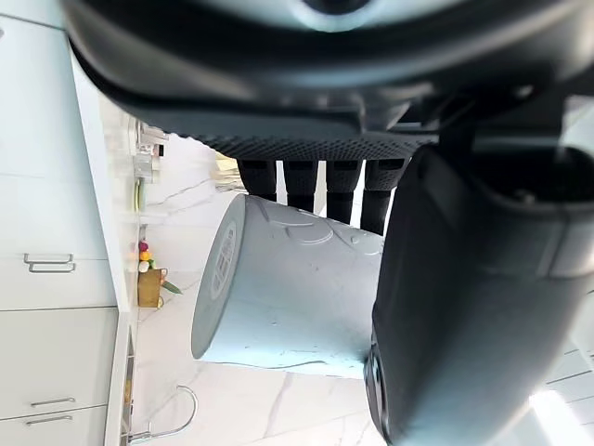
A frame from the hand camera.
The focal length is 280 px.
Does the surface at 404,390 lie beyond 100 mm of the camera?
no
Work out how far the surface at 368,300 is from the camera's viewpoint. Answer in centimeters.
The estimated depth of the surface at 368,300 from the camera is 9.6 cm.
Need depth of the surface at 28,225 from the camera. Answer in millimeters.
Looking through the camera, the surface at 28,225 is about 810 mm away.
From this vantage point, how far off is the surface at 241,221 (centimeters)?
The range from the camera to the surface at 241,221 is 9.0 cm.
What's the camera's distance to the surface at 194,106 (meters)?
Seen from the camera, the surface at 194,106 lies at a depth of 0.054 m.
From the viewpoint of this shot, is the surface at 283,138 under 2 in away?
no
